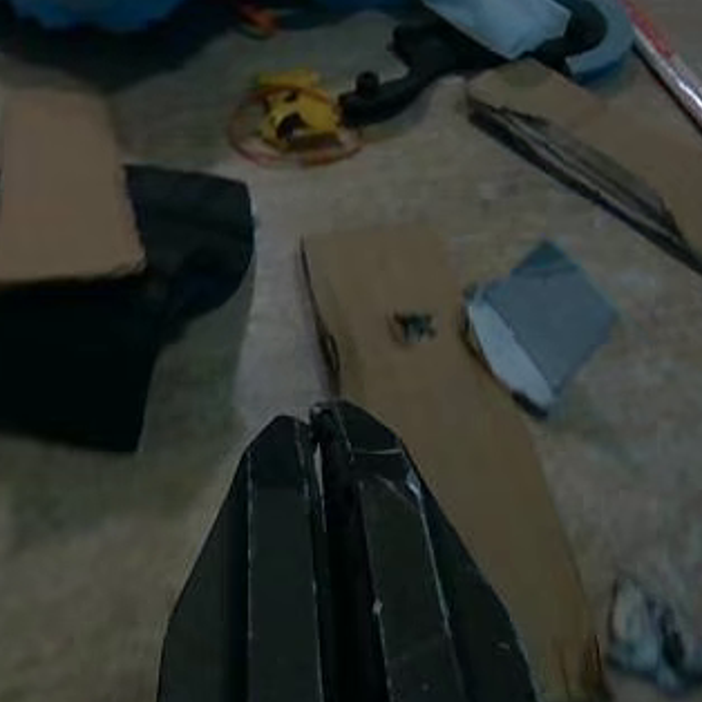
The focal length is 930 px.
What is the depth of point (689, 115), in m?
0.325
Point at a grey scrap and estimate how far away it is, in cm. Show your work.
Pixel: (653, 644)
Edges: (633, 674), (675, 611)
Apparent size = sqrt((675 - 633)**2 + (674 - 611)**2) = 76 px
Actual size ~ 1.7 cm
Depth = focal length * actual size / apparent size = 930 * 1.7 / 76 = 20.8 cm
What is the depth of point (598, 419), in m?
0.238
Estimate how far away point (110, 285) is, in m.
0.230
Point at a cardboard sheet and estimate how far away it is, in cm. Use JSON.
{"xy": [425, 383], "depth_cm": 24.0}
